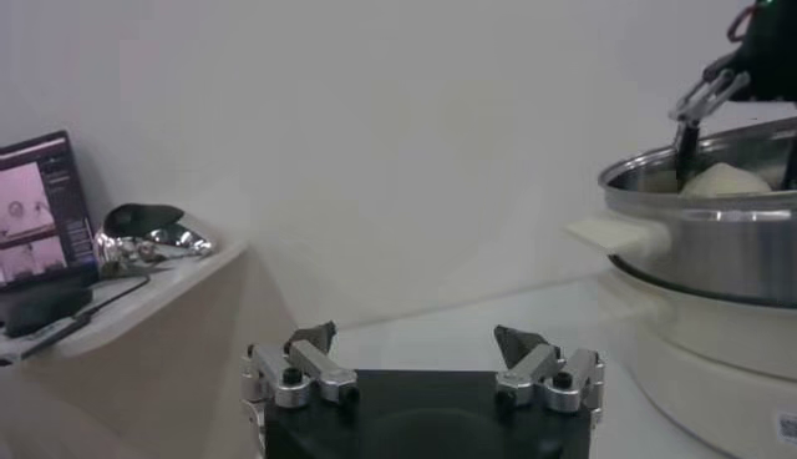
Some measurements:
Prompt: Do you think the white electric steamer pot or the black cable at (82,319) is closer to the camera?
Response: Closer: the white electric steamer pot

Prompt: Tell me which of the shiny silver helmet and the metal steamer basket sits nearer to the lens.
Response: I'd say the metal steamer basket.

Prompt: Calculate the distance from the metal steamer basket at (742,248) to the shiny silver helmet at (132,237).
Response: Best guess: 762 millimeters.

